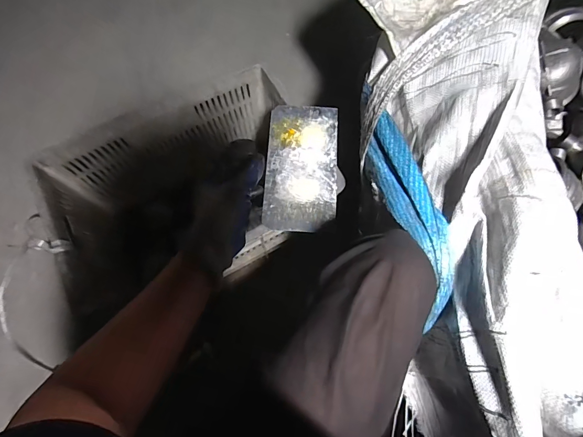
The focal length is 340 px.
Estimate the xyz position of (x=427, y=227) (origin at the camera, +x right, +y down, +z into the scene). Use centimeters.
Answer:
(14.6, 0.9, 36.2)

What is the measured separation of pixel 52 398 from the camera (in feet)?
0.87

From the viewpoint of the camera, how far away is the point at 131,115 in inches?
23.75

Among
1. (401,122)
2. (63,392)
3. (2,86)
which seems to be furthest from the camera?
(2,86)

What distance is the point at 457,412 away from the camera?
505 mm

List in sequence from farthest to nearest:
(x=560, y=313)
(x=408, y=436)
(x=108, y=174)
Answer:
(x=108, y=174)
(x=408, y=436)
(x=560, y=313)

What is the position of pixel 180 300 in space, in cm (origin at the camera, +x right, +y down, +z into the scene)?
(-10.7, 8.0, 32.8)

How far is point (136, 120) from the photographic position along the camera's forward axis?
61.6 cm

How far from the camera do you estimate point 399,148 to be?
0.41 meters

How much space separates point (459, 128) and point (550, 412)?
0.984 ft

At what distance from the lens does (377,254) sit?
35.1 centimetres

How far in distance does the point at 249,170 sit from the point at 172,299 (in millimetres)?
156

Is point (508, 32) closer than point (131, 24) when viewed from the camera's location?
Yes

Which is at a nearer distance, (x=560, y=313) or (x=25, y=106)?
(x=560, y=313)

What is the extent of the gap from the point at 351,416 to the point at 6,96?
111.4cm

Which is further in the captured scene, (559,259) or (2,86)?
(2,86)

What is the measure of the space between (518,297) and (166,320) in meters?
0.33

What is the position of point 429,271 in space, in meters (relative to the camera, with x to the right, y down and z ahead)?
(0.143, 0.055, 0.351)

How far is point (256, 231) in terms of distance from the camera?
541 mm

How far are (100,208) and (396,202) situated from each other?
0.62 m

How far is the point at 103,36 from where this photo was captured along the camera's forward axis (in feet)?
2.96

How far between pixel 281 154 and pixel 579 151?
434mm

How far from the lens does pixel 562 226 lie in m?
0.32
